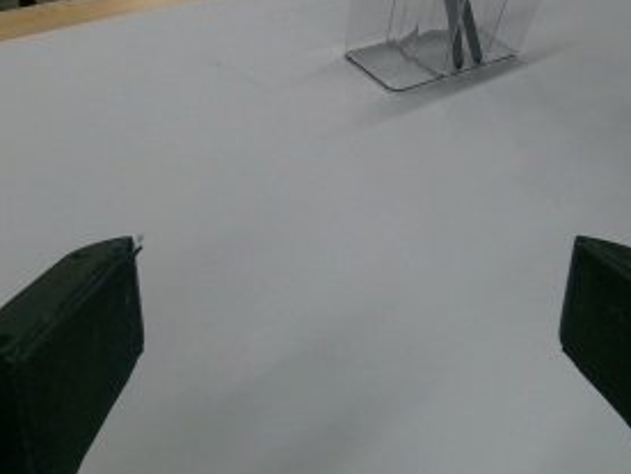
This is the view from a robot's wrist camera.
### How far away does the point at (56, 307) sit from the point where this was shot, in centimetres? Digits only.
6.4

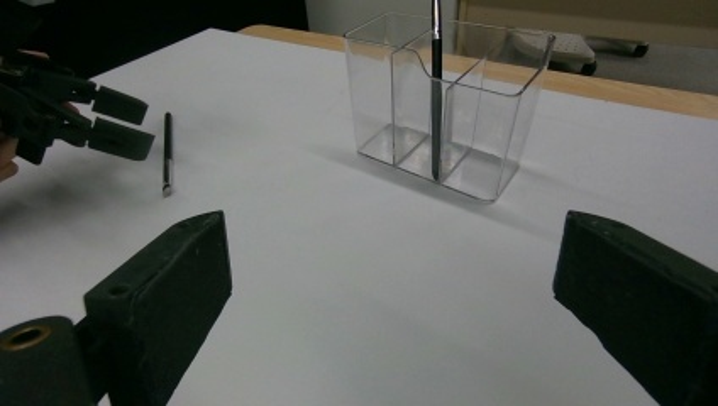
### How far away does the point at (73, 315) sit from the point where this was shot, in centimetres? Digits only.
22.3

